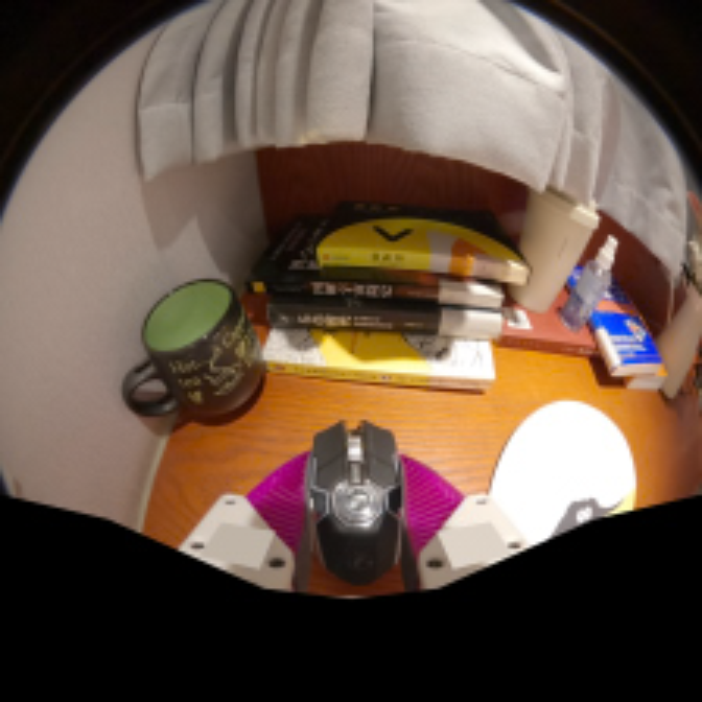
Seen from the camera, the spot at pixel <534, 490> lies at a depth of 17.0 cm.
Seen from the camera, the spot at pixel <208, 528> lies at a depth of 7.1 cm.
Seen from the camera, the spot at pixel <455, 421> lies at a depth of 22.4 cm.
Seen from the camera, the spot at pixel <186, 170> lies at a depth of 18.1 cm.
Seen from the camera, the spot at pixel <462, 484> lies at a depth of 18.6 cm.
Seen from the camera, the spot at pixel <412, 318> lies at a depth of 23.7 cm.
